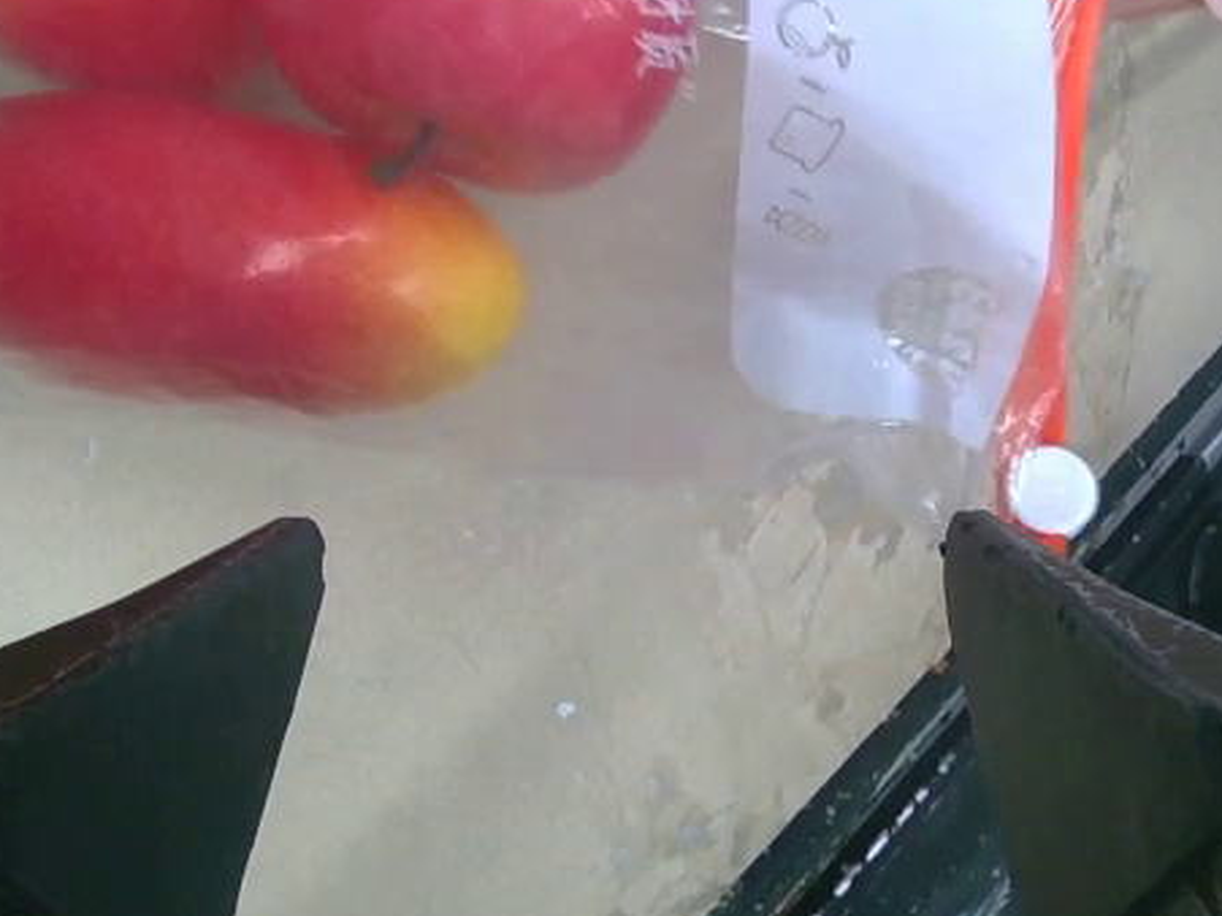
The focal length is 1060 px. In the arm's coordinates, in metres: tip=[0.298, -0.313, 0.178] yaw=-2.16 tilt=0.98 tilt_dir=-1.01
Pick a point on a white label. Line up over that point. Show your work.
White label: at (881, 17)
Going straight down, the gripper lands at: (343, 462)
Error right in the image ≈ 0.036 m
Error up in the image ≈ 0.077 m
Image right, in the arm's axes = (cos(yaw), sin(yaw)) = (cos(-2.16), sin(-2.16)) = (-0.556, -0.831)
Image up, in the arm's axes = (-sin(yaw), cos(yaw)) = (0.831, -0.556)
Move = error right × image right + error up × image up = 0.036 × (-0.556, -0.831) + 0.077 × (0.831, -0.556) = (0.044, -0.073) m
Target = tip + move = (0.298, -0.313) + (0.044, -0.073) = (0.342, -0.386) m
Length of the move = √(0.044² + (-0.073)²) = 0.085 m
Lined up already (within 0.02 m)? 0.085 ≥ 0.02, so no
